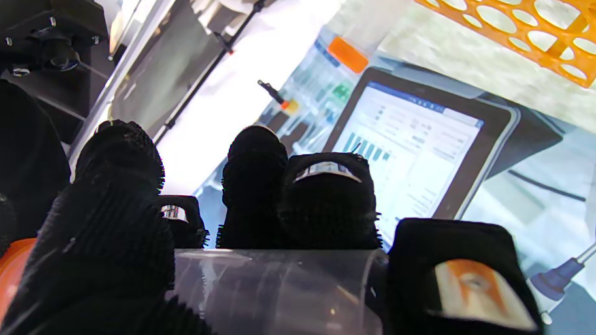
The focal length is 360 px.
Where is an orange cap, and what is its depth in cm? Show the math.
Location: (343, 51)
Edge pixels: (331, 42), (364, 68)
Apparent span = √((364 - 331)² + (68 - 42)²) = 42 px
Real span ≈ 3.3 cm
Distance = focal length · real span / apparent span = 360 · 3.3 / 42 = 28.3 cm
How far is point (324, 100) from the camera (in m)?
0.963
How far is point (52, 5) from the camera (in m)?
0.153
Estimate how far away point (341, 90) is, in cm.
93.9
